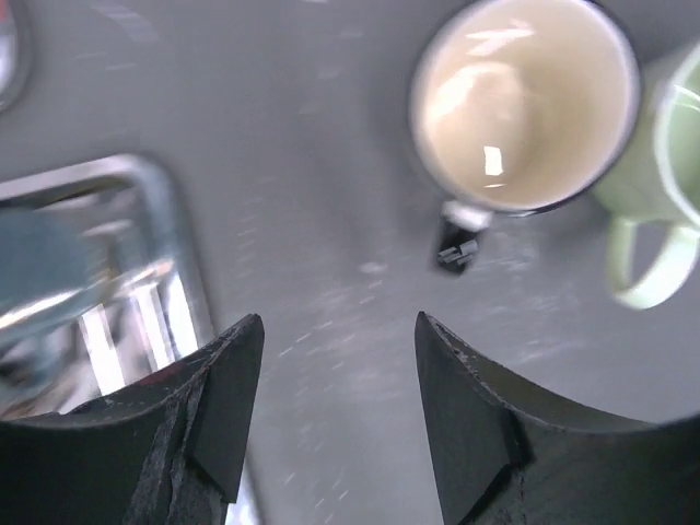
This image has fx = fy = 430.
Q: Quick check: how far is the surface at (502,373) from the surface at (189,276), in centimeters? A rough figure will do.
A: 24 cm.
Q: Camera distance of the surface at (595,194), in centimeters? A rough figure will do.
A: 25 cm.
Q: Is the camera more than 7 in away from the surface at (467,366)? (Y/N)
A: N.
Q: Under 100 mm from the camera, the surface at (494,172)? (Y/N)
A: N.
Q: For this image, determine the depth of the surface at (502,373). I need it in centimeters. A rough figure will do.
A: 9 cm.
